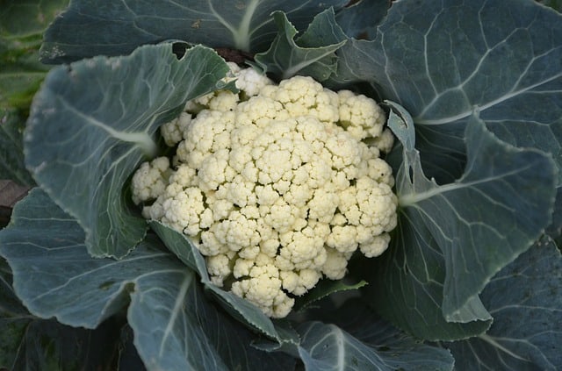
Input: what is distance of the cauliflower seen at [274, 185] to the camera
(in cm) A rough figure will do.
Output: 65
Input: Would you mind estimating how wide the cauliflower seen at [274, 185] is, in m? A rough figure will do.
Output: 0.17
